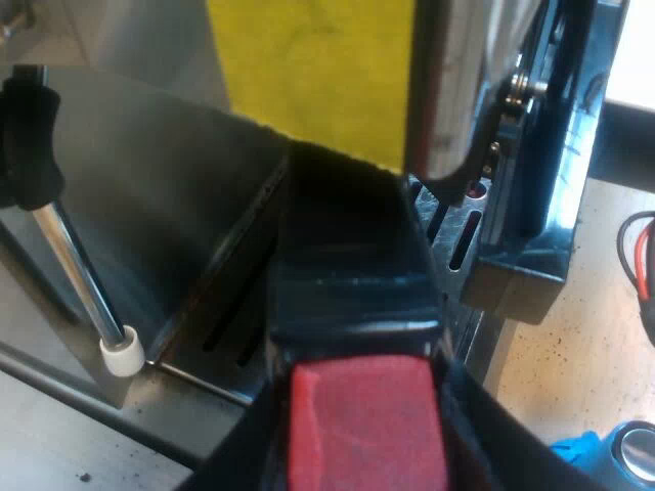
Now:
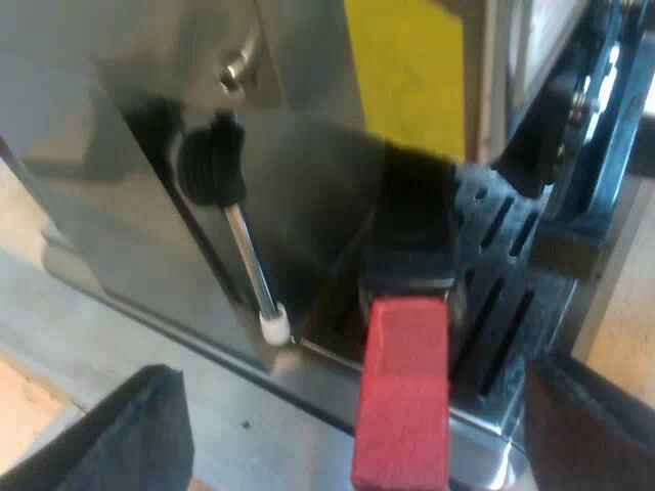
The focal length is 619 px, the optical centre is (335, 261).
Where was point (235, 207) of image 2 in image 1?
[49, 207]
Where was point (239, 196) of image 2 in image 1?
[54, 191]
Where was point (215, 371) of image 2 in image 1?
[46, 406]
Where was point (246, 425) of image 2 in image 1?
[85, 477]
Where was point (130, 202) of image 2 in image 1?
out of view
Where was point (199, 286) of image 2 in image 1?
[12, 305]
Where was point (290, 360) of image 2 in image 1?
[146, 389]
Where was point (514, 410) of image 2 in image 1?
hidden
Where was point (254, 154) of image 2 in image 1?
[79, 128]
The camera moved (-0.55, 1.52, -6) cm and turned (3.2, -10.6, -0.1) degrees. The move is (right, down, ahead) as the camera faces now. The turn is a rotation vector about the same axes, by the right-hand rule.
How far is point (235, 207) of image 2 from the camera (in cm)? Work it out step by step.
In image 1: (49, 207)
Lens distortion: small
Without the rotation = (49, 207) rotated by (-3.2, 10.6, 0.1) degrees = (179, 244)
Parallax in x = 179 - 235 = -56 px
Pixels from centre = 179 - 335 = -156 px
Depth = (focal length * move right - pixels from centre * move ahead) / parallax = (619 * (-0.55) - (-156) * (-6)) / (-56) = (-340.45 - 936) / (-56) = -1276.45 / (-56) = 22.8 cm
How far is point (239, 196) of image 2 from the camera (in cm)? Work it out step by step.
In image 1: (54, 191)
Lens distortion: small
Without the rotation = (54, 191) rotated by (-3.2, 10.6, 0.1) degrees = (184, 229)
Parallax in x = 184 - 239 = -55 px
Pixels from centre = 184 - 335 = -151 px
Depth = (focal length * move right - pixels from centre * move ahead) / parallax = (619 * (-0.55) - (-151) * (-6)) / (-55) = (-340.45 - 906) / (-55) = -1246.45 / (-55) = 22.7 cm
